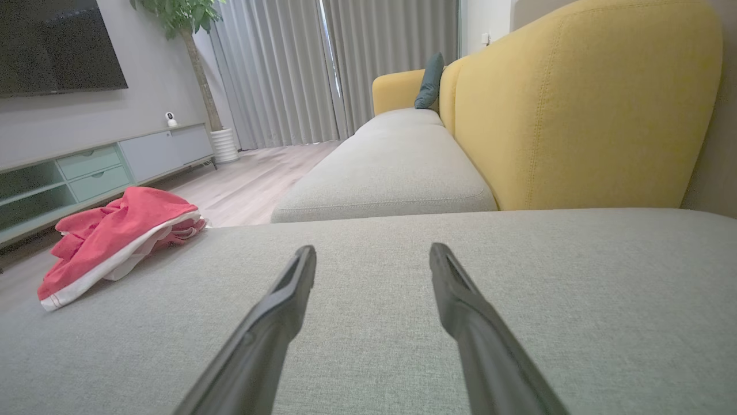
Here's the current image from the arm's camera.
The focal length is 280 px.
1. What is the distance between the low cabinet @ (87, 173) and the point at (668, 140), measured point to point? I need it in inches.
108.4
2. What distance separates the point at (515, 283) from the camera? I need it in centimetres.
27.2
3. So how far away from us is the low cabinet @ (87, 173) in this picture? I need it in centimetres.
181.6
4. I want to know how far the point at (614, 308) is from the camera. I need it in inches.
9.1
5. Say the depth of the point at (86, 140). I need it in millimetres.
2075
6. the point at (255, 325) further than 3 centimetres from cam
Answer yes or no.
Yes
